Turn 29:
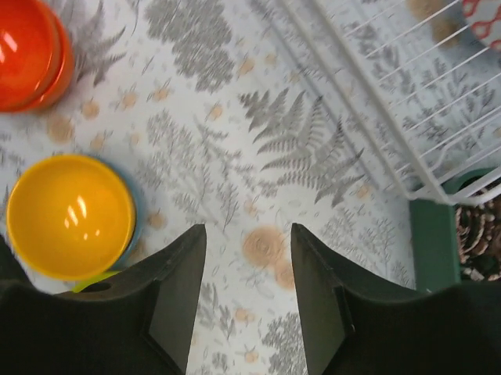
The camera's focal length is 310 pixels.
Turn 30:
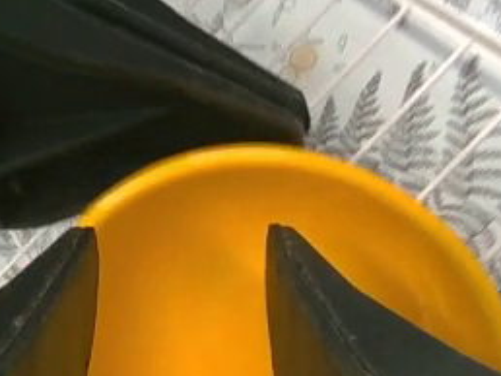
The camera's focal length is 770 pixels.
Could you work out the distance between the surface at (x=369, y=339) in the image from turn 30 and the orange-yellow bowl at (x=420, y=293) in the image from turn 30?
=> 4 in or so.
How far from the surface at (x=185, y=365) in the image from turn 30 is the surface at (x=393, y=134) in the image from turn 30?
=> I'd say 5 in.
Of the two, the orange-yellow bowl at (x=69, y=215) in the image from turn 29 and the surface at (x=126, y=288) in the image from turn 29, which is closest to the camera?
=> The surface at (x=126, y=288) in the image from turn 29 is closer.
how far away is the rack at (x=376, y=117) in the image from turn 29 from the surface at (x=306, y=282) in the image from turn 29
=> 11 in or so.
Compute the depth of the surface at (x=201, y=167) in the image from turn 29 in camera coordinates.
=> It's roughly 13 in from the lens.
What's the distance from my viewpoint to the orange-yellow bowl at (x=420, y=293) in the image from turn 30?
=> Approximately 7 in.
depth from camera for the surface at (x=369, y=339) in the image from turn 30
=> Its depth is about 4 in.
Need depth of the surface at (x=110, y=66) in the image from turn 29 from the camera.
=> 13 in from the camera.
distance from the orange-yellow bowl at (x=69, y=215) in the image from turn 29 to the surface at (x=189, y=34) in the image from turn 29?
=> approx 9 in
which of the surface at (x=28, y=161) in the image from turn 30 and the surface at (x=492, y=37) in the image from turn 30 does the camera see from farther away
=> The surface at (x=492, y=37) in the image from turn 30, by depth.
